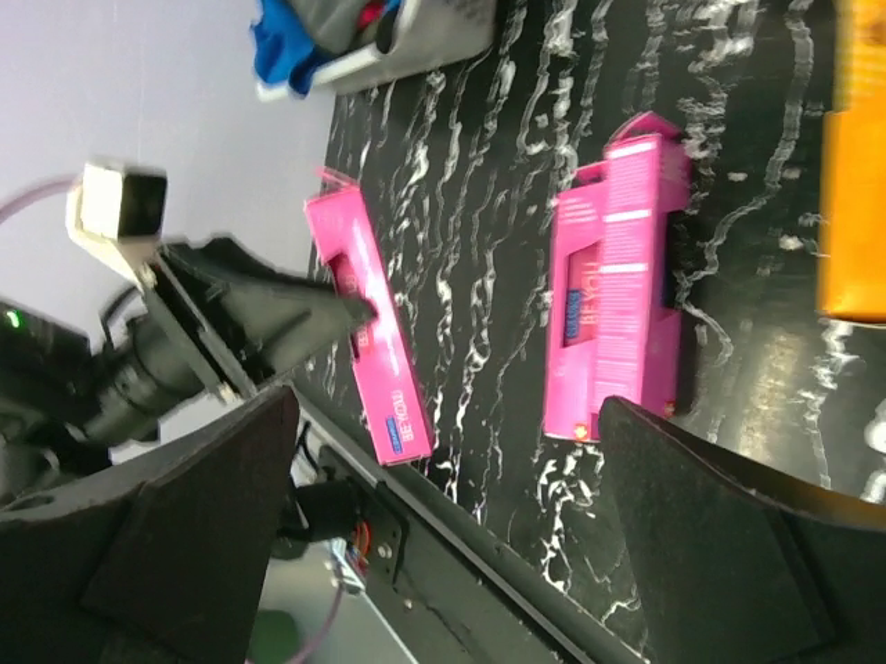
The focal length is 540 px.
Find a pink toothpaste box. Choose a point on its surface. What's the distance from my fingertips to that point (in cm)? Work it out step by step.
Where the fingertips would meet: pixel (442, 408), depth ≈ 14.9 cm
Pink toothpaste box: pixel (571, 418), depth ≈ 33.7 cm
Ahead = object depth - fingertip depth = 33.7 - 14.9 = 18.8 cm
Right of the fingertips ≈ 7.8 cm
Down from the fingertips ≈ 3.1 cm
Total distance = √(ahead² + right² + down²) = √(18.8² + 7.8² + 3.1²) = 20.6 cm
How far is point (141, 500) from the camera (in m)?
0.078
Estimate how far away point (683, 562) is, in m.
0.094
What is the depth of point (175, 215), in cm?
69.6
